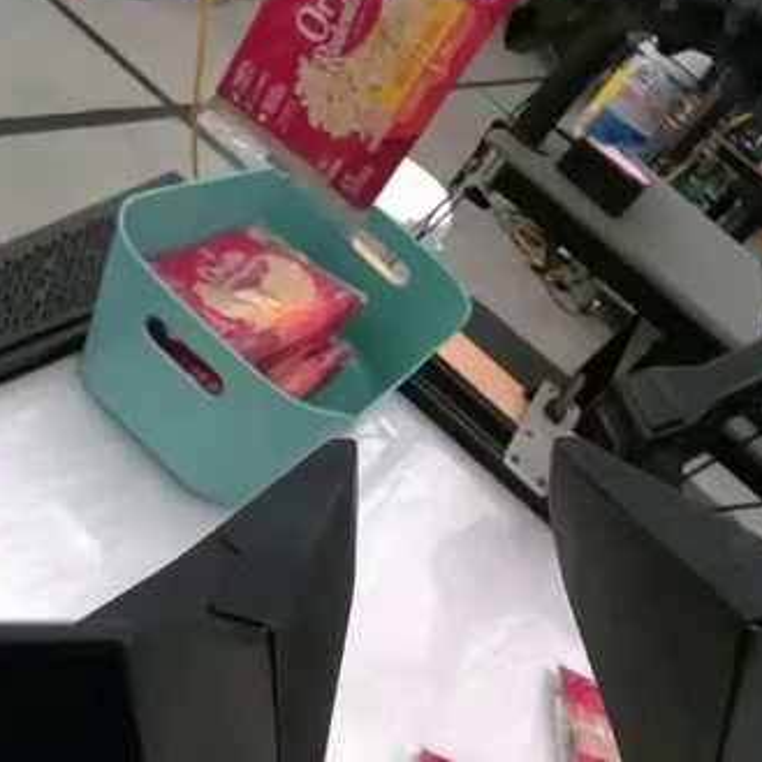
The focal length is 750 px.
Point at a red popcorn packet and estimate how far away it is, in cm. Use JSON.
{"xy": [260, 295], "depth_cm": 49.6}
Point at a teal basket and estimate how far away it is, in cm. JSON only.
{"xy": [230, 438], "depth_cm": 42.5}
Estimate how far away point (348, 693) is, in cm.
42.8
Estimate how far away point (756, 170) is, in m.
3.14
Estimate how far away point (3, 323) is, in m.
0.81
